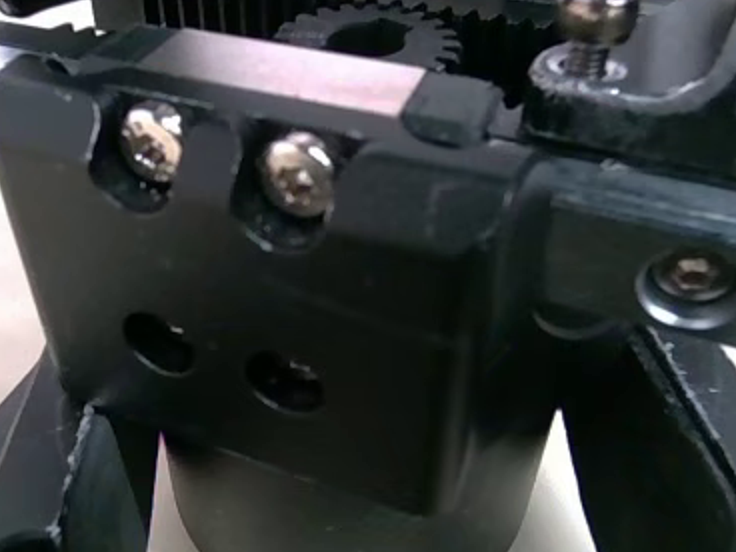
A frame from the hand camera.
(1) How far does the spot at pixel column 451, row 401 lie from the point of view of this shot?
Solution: 5.4 cm
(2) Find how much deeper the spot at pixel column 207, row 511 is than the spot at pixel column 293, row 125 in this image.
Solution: 3.1 cm
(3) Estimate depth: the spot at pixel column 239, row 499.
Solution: 7.6 cm
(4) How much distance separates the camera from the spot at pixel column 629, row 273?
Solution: 5.4 cm
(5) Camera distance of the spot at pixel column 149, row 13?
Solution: 7.6 cm
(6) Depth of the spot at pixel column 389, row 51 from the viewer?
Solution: 7.0 cm
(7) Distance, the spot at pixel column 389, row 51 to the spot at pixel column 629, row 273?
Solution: 3.0 cm
